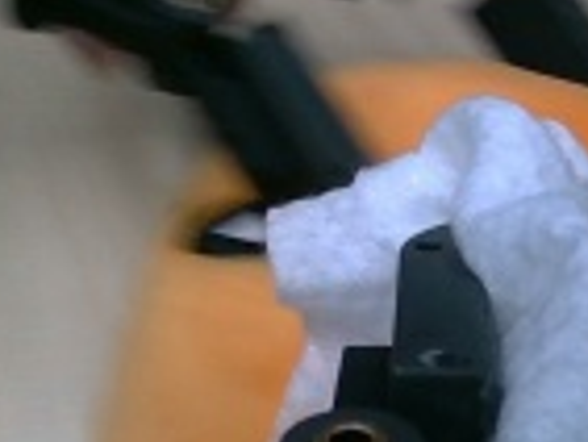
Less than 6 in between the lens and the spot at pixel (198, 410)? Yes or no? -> Yes.
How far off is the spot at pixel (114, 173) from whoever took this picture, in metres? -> 0.286 m.
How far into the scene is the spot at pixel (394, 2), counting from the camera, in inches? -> 13.4 in.
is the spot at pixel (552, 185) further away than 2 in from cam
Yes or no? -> Yes.
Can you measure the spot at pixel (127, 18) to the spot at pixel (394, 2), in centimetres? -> 21.5 cm.
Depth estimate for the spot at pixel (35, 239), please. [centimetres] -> 27.0 cm.
